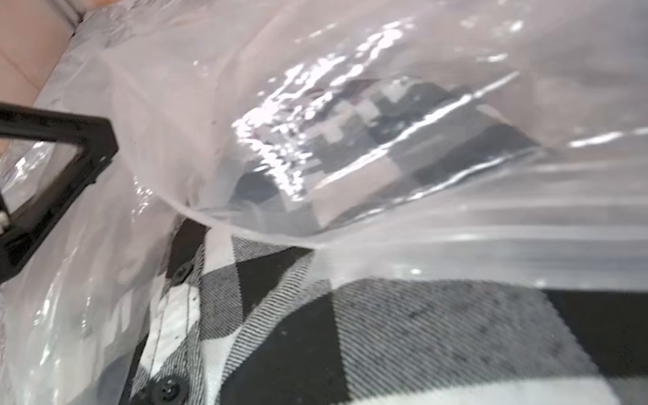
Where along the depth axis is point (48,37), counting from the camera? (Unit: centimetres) Approx. 72.4 cm
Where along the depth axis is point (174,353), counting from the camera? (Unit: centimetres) Approx. 16.2 cm
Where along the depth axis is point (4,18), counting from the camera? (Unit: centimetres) Approx. 65.6 cm
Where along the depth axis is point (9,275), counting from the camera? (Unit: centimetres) Approx. 13.8 cm
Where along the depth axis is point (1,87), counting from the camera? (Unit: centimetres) Approx. 66.1 cm
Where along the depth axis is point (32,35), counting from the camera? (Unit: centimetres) Approx. 69.8 cm
